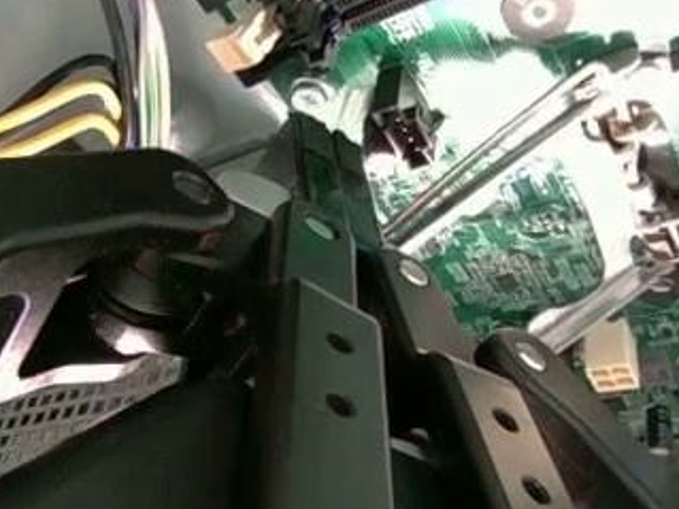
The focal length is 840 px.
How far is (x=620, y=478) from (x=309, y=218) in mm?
55

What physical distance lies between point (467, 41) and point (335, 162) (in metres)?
0.03

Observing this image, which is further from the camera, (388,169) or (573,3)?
(388,169)

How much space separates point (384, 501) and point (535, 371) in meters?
0.05

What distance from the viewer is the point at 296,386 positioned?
3.31 inches

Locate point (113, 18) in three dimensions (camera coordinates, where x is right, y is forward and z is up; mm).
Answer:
(-38, 138, 39)

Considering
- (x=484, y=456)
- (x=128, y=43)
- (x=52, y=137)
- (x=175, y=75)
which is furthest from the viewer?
(x=175, y=75)

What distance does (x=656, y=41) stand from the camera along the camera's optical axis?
0.467 feet

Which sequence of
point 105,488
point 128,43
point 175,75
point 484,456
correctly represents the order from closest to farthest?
point 105,488 → point 484,456 → point 128,43 → point 175,75

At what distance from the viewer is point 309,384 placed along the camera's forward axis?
85mm

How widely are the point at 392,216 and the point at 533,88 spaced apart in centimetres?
4.2

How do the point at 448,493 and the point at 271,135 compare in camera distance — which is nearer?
the point at 448,493

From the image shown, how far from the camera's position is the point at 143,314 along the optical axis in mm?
109

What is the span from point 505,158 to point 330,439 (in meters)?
0.10

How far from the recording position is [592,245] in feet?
0.59

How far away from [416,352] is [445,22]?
6.2cm

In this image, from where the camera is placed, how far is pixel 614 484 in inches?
4.28

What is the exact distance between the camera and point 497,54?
0.15m

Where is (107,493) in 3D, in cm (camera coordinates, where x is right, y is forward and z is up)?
(-1.9, 6.9, -2.0)

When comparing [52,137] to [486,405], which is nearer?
[486,405]

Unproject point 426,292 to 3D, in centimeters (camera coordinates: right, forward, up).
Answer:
(1.3, 12.9, -0.6)

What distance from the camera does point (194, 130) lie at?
180 millimetres

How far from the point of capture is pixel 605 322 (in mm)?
196
